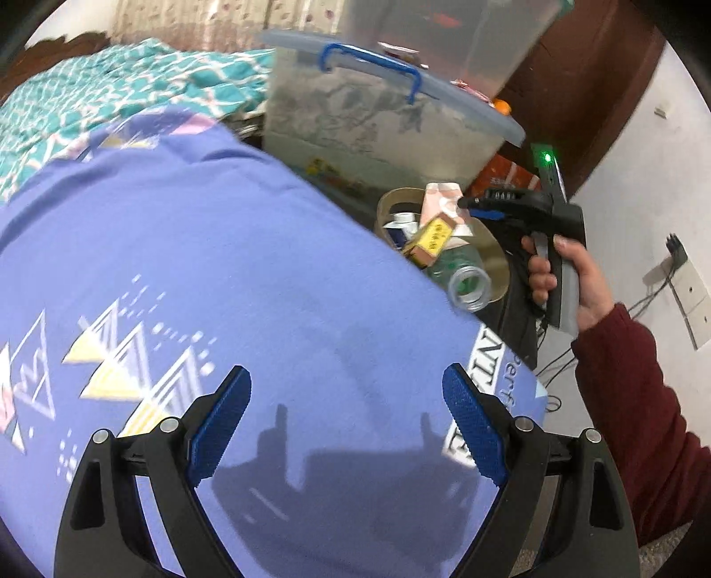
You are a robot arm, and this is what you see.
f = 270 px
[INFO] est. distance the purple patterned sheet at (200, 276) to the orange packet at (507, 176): 1106 mm
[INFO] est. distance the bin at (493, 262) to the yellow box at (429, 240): 183 mm
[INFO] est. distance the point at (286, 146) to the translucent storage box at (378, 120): 191 mm
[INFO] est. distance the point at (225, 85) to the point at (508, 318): 873 mm
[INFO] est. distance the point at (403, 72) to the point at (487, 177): 827 mm
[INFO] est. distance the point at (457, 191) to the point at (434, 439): 318 mm
